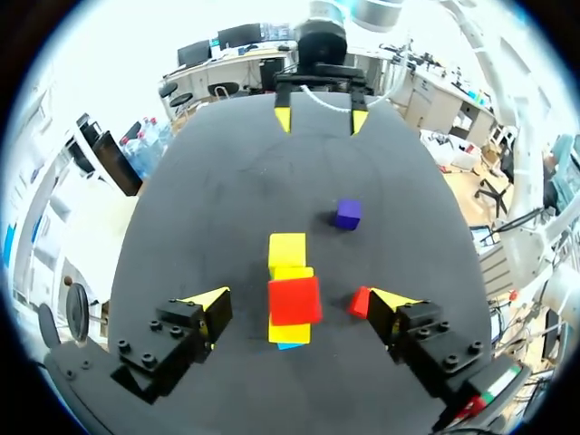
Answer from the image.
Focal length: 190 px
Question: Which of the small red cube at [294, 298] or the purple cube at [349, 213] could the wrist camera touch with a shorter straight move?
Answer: the small red cube

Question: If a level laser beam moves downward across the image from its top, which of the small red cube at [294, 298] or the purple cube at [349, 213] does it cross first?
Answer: the purple cube

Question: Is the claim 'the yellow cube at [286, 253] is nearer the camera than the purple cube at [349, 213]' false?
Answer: no

